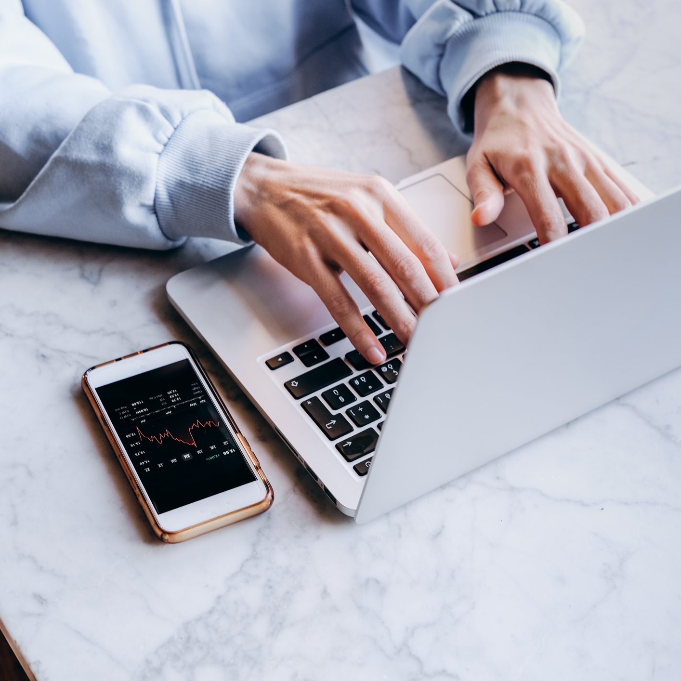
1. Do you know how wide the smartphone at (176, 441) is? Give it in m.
0.072m.
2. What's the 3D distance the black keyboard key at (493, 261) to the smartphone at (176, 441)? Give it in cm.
26.2cm.
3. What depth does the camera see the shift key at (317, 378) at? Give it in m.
0.693m.
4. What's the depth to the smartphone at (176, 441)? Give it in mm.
673mm.
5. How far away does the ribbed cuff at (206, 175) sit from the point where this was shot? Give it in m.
0.764m.
